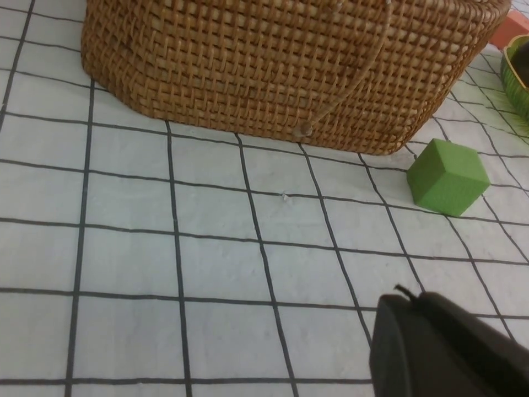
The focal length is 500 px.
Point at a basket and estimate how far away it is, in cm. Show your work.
Position in the image: (274, 65)
Edge pixels: (91, 77), (458, 77)
Span in the image = 458 - 91 = 367 px
True span ≈ 23.9 cm
Depth = focal length · true span / span in the image = 500 · 23.9 / 367 = 32.6 cm
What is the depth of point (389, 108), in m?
0.331
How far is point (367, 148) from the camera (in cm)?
35.8
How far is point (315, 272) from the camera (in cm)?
26.7
